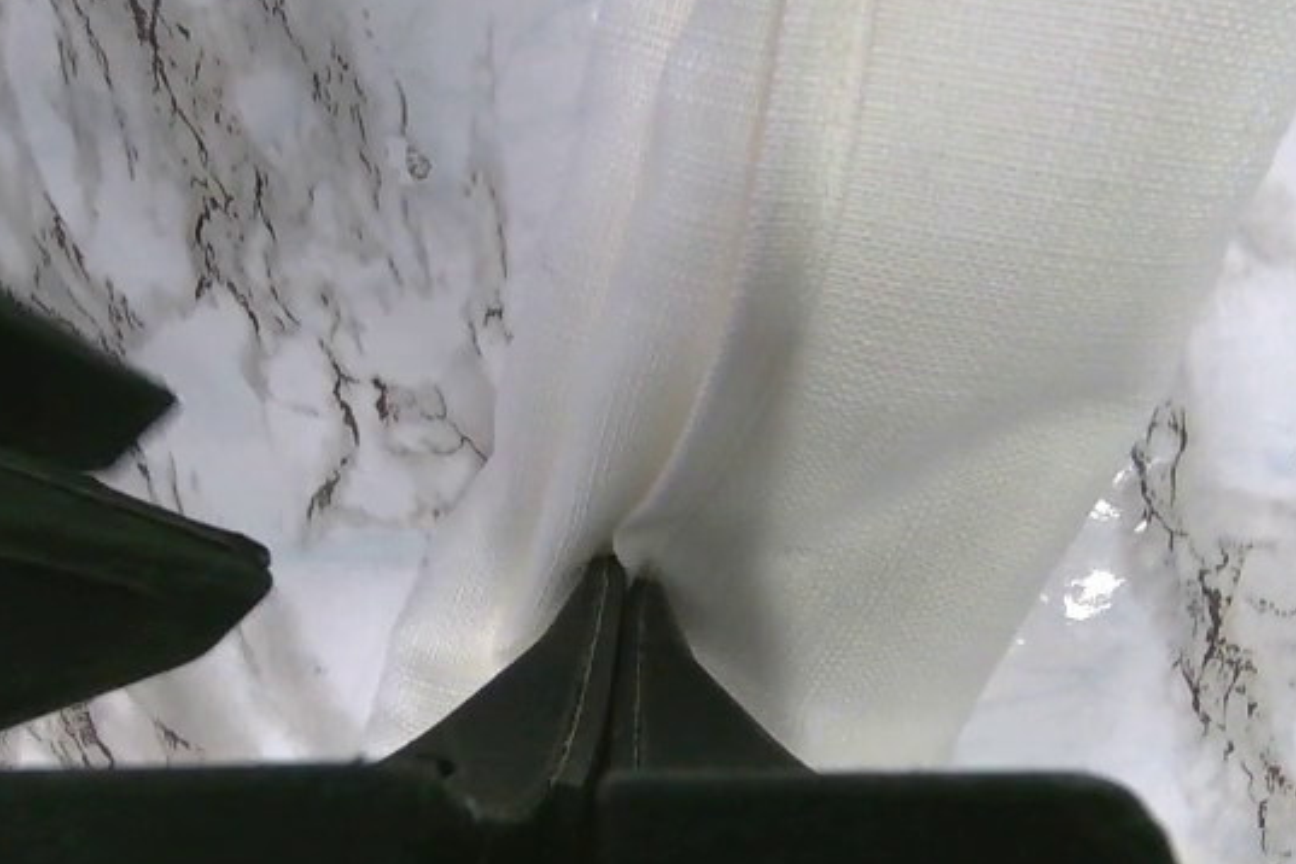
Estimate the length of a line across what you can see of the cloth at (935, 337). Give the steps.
Actual span ≈ 9.1 cm
Opposite edges: (556, 224), (1150, 402)
Span in the image = √((1150 - 556)² + (402 - 224)²) = 620 px
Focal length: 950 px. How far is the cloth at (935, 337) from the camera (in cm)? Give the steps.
Depth = focal length · actual span / span in the image = 950 · 9.1 / 620 = 13.9 cm
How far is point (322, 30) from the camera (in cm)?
13.5
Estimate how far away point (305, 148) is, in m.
0.14
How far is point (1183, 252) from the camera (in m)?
0.13
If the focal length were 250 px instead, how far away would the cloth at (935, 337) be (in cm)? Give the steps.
Depth = focal length · actual span / span in the image = 250 · 9.1 / 620 = 3.7 cm
